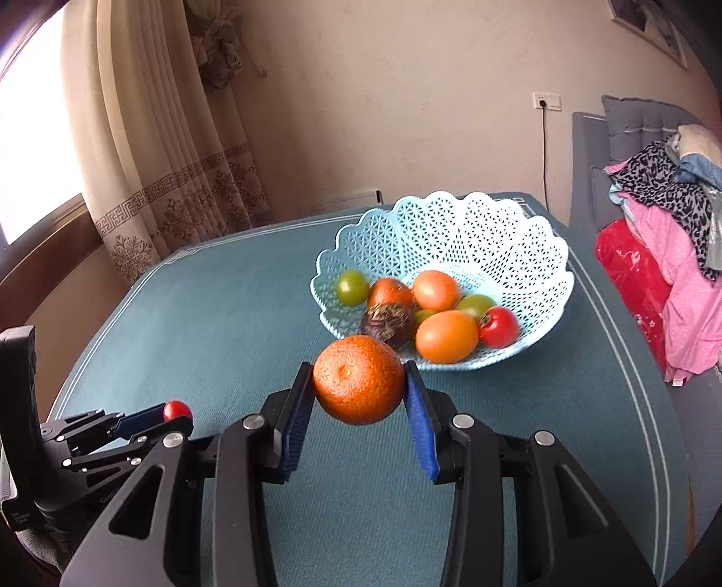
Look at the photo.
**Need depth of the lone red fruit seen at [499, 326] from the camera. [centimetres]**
16.2 cm

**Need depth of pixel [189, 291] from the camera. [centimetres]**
38.5 cm

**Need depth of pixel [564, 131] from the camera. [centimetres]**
97.3 cm

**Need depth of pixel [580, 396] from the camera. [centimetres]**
14.4 cm

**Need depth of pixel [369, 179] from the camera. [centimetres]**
131.3 cm

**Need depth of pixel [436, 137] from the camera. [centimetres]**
114.6 cm

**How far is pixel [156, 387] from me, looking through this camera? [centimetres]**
24.0 cm

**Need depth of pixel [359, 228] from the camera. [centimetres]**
28.7 cm

